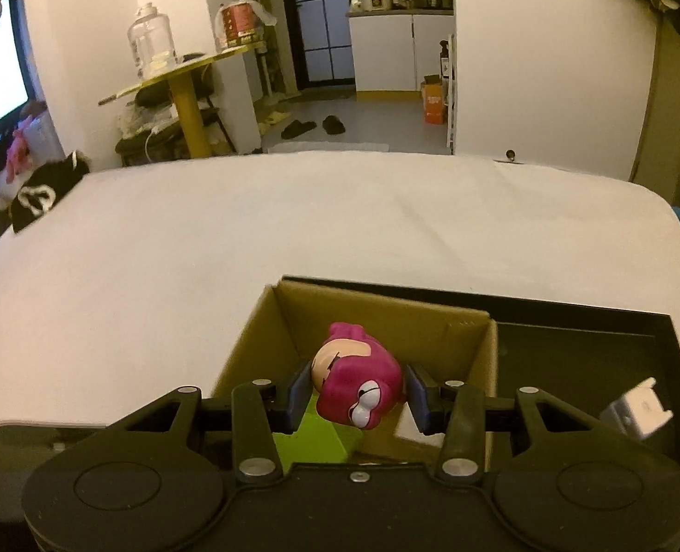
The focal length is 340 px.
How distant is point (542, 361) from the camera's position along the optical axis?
9.73 inches

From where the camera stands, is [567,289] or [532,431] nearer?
[532,431]

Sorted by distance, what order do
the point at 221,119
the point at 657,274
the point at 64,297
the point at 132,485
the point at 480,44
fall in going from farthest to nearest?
the point at 221,119
the point at 480,44
the point at 64,297
the point at 657,274
the point at 132,485

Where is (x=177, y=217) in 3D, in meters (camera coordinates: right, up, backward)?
(-0.268, 0.097, -0.519)

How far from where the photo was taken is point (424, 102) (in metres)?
1.78

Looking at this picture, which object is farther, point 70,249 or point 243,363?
point 70,249

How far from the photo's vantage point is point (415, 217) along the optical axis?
43.0cm

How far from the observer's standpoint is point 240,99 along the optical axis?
154.1 cm

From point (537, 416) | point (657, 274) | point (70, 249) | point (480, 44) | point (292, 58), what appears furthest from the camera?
point (292, 58)

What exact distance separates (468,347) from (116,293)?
432mm

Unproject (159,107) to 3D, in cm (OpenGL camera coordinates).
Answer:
(-83.9, 77.5, -130.1)

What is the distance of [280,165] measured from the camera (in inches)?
23.71

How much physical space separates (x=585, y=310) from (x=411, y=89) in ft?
7.91

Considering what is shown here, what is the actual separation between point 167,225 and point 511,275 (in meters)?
0.50

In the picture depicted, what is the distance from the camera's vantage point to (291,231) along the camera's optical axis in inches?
17.28

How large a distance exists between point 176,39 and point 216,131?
552mm

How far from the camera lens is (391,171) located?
0.53m

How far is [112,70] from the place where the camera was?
1146 mm

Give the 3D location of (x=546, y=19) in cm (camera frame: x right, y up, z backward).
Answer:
(74.0, 96.6, -83.8)

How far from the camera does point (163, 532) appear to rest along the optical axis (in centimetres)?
3.6

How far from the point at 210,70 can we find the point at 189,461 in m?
1.62

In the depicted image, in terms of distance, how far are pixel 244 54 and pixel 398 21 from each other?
119.6 cm

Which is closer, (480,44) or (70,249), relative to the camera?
(70,249)
